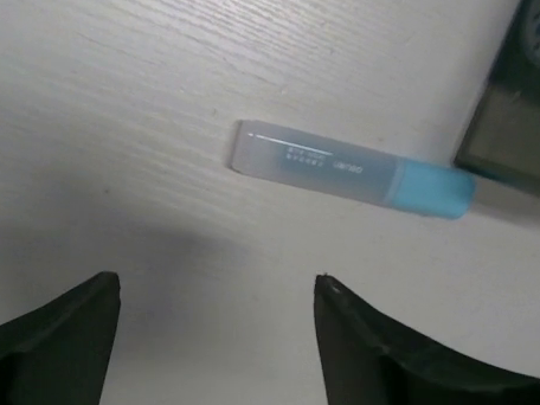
What's the distance from my viewpoint to point (285,372)?
25.3 cm
Point (258,154) is how far from the camera?
20.2 cm
From where this photo was taken, how far away is point (45,321)?
9.5 cm
Is the camera more than 40 cm away from point (72,233)? Write 1 for yes and 0 for no.
0
distance camera point (390,327)
9.9 cm
